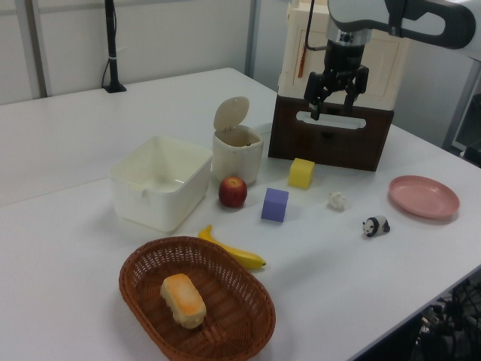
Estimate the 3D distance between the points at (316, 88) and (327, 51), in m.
0.076
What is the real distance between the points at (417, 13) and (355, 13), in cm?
10.4
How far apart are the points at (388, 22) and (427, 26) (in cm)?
6.4
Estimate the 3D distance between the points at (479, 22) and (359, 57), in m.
0.313
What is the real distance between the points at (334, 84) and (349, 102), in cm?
9.0
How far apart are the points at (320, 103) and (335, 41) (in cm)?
12.7
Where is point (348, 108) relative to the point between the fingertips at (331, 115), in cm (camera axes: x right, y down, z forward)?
4.1, -1.7, 1.0
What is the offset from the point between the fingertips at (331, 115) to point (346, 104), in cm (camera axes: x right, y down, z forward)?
3.6, -2.6, 1.3
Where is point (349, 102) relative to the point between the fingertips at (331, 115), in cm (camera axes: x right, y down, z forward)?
4.2, -2.9, 0.1
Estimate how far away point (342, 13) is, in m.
0.744
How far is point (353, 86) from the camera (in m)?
0.978
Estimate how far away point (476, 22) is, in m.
0.616
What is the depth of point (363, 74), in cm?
98.2
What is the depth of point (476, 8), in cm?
61.5
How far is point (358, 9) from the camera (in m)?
0.723
